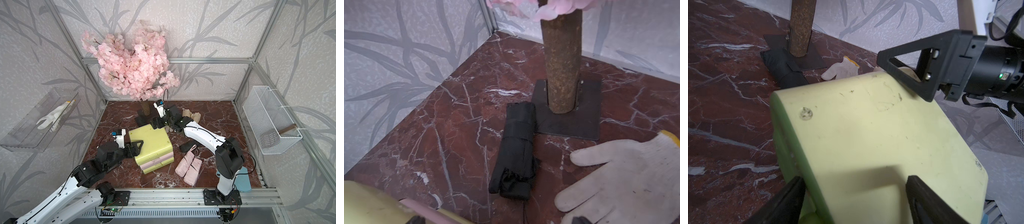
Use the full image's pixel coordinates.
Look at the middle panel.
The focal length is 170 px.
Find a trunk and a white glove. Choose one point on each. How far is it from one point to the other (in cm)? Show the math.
Trunk: pixel (562, 60), depth ≈ 25.2 cm
White glove: pixel (632, 183), depth ≈ 26.4 cm
Difference in the image plane ≈ 20.8 cm
Depth difference = 26.4 − 25.2 = 1.2 cm
Distance = √(difference in the image plane² + depth difference²) = √(20.8² + 1.2²) = 20.8 cm
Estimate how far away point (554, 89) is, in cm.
31.0
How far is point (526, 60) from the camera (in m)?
0.49
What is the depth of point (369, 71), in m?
0.47
